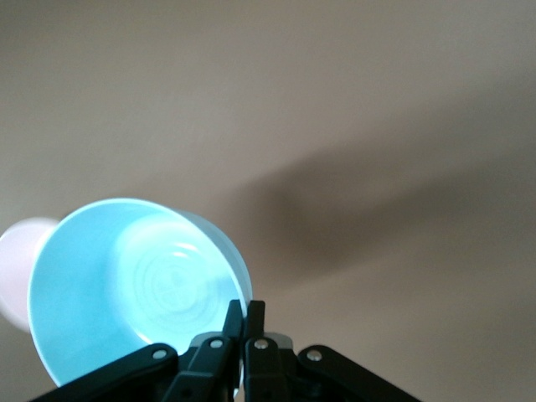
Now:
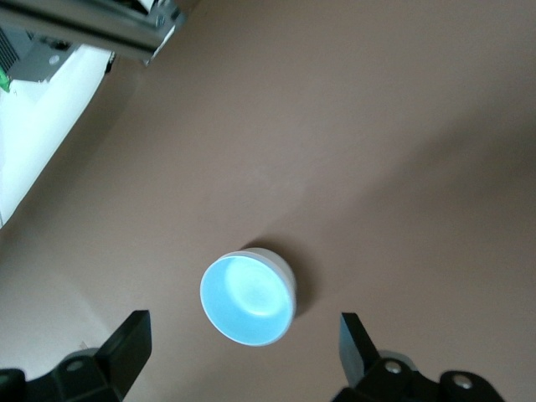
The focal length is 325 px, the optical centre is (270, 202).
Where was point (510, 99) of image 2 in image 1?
[360, 145]
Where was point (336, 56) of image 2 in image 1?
[216, 38]
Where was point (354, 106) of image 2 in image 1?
[221, 100]
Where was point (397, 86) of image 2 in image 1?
[267, 95]
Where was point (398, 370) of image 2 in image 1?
on the gripper
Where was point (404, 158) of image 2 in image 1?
[256, 171]
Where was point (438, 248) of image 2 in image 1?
[265, 267]
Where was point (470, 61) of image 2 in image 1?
[338, 96]
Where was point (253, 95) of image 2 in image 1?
[114, 45]
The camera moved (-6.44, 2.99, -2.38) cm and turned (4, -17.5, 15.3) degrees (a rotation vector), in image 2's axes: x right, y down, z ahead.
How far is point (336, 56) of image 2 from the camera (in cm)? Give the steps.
Match in image 1: (216, 38)
Lens distortion: small
Corrected for the turn = (216, 38) rotated by (-4, 17.5, -15.3) degrees = (279, 75)
Parallax in x = 279 − 336 = -57 px
Pixels from centre = 279 − 270 = 9 px
Depth = (focal length × move right − pixels from centre × move ahead) / parallax = (325 × (-6.44) − 9 × (-2.38)) / (-57) = (-2093 − (-21.42)) / (-57) = -2071.58 / (-57) = 36.3 cm
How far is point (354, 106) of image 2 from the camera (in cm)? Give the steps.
Match in image 1: (221, 100)
Lens distortion: small
Corrected for the turn = (221, 100) rotated by (-4, 17.5, -15.3) degrees = (298, 128)
Parallax in x = 298 − 354 = -56 px
Pixels from centre = 298 − 270 = 28 px
Depth = (focal length × move right − pixels from centre × move ahead) / parallax = (325 × (-6.44) − 28 × (-2.38)) / (-56) = (-2093 − (-66.64)) / (-56) = -2026.36 / (-56) = 36.2 cm
